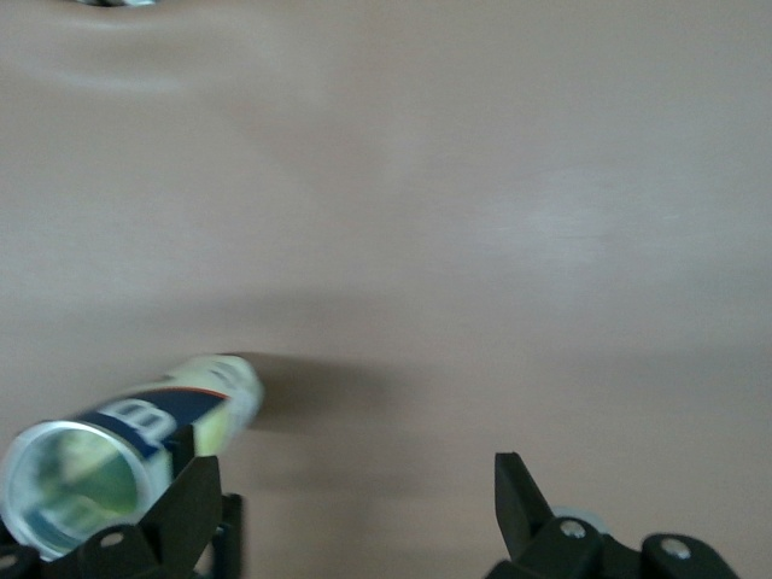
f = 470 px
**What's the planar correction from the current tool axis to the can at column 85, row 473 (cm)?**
Left: 16.3 cm / down: 5.7 cm

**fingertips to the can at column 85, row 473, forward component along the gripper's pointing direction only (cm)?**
~9.8 cm

